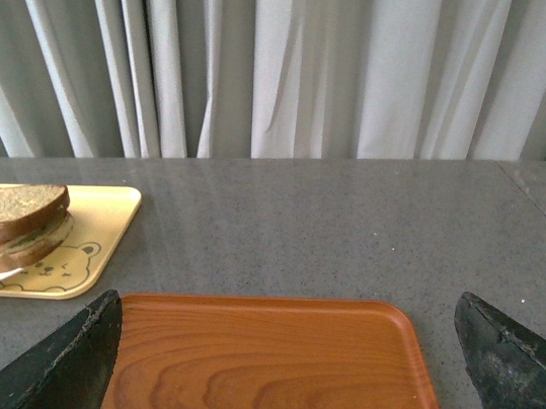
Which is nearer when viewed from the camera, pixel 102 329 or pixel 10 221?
pixel 102 329

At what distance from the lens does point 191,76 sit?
0.645 metres

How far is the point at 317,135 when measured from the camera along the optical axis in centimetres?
68.3

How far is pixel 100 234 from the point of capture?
0.514 m

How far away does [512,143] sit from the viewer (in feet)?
2.220

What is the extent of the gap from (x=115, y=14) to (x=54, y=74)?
0.471ft

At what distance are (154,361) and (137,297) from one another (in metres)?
0.082

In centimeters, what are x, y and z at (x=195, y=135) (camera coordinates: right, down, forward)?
(-13.7, -12.1, 70.2)

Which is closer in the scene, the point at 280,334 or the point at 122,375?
the point at 122,375

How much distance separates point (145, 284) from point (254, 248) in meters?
0.136

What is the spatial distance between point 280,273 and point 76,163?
1.468 ft

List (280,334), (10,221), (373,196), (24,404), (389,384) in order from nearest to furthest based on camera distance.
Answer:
(24,404), (389,384), (280,334), (10,221), (373,196)

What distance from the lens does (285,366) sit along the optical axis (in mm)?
351

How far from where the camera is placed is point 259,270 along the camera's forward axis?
0.461m

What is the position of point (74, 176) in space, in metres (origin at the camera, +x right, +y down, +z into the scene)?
(-0.328, -0.046, 0.651)

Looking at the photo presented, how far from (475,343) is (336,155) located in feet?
2.091

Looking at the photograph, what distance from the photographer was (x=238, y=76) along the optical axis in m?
0.647

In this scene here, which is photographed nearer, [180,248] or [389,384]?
[389,384]

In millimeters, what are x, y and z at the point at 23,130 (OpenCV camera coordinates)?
(-438, -131, 688)

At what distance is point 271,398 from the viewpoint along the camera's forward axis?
12.87 inches

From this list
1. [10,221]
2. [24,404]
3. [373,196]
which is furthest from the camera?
[373,196]

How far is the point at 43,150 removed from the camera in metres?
0.731

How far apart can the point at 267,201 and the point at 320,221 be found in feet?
0.281
